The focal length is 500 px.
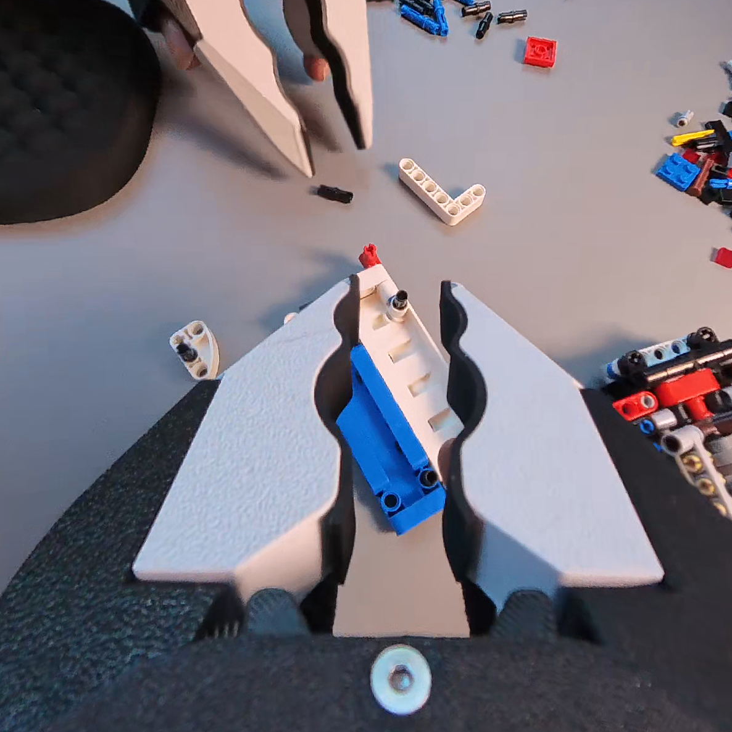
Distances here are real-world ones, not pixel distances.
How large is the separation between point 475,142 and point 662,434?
162mm

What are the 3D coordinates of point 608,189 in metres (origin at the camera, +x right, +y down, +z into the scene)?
(0.122, -0.088, 0.233)

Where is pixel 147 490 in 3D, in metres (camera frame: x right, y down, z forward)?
(-0.032, 0.018, 0.077)

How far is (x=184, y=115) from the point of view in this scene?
0.25 m

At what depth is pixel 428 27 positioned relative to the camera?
0.26 metres

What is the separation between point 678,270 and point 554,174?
75 mm

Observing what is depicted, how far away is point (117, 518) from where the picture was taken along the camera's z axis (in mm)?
74

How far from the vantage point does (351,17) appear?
19.6 cm

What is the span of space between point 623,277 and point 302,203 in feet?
0.51

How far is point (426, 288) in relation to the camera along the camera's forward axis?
0.22 meters

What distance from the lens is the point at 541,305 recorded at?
8.53 inches

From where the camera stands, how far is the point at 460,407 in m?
0.11

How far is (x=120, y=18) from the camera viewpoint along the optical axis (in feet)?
0.80

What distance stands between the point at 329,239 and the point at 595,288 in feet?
0.41

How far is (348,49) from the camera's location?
19.9 cm

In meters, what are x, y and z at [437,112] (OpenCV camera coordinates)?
(0.038, -0.131, 0.246)
